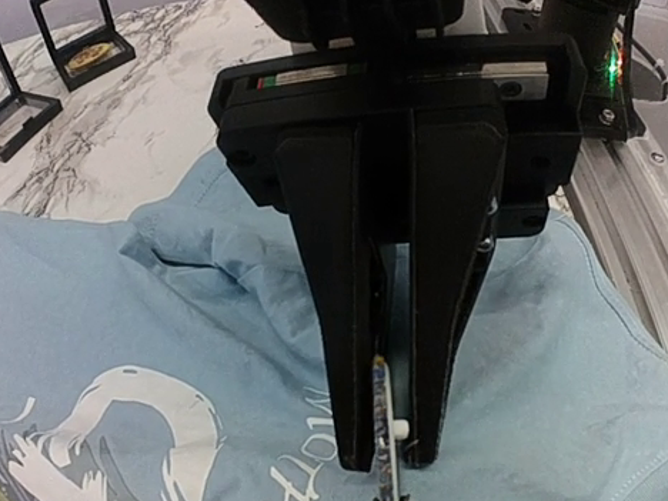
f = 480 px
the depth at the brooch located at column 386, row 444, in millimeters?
92 millimeters
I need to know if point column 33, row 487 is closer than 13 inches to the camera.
Yes
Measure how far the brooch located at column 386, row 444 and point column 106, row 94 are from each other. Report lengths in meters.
0.374 meters
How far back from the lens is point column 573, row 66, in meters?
0.104 meters
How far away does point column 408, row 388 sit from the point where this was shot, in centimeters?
10.2 centimeters
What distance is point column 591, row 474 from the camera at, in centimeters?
15.4 centimeters
